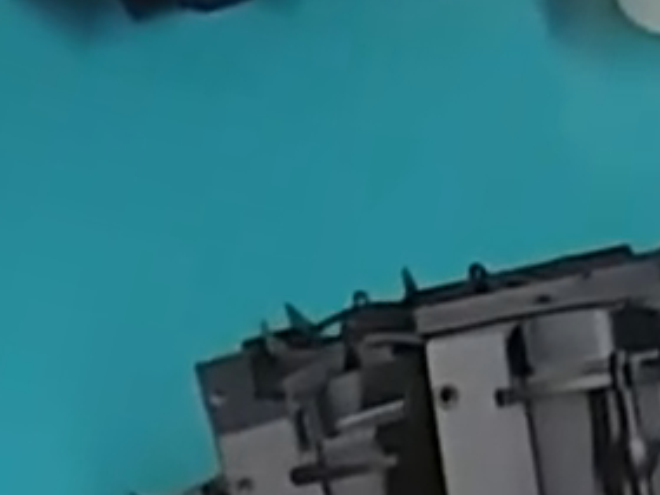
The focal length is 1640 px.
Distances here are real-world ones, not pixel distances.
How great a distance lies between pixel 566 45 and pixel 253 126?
0.16m

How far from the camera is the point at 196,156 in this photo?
84.3 centimetres

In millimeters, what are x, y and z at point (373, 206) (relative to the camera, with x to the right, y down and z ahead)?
(23, -21, 857)

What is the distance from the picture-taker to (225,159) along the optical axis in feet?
2.77

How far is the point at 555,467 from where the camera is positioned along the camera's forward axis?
0.42 meters

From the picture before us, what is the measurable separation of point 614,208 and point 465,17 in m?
0.13

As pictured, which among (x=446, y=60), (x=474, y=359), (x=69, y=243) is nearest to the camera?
(x=474, y=359)

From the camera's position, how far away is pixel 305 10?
2.549ft

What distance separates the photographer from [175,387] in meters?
0.95

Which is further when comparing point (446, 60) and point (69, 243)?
point (69, 243)

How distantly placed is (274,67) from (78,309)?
0.669 feet

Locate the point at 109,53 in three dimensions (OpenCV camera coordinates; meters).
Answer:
(-0.105, -0.093, 0.792)

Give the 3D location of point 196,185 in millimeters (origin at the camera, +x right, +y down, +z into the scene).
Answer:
(-68, -32, 855)

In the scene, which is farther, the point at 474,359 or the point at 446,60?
the point at 446,60

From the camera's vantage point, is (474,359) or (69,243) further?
(69,243)

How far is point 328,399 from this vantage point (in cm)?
44.9

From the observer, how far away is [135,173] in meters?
0.85

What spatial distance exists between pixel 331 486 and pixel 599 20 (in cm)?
39.9

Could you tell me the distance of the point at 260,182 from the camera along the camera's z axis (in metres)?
0.85

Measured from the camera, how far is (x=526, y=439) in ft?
1.36

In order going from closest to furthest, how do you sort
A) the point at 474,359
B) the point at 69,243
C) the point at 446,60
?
the point at 474,359 → the point at 446,60 → the point at 69,243

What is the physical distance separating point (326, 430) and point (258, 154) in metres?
0.41

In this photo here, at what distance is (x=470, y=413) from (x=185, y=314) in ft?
1.68
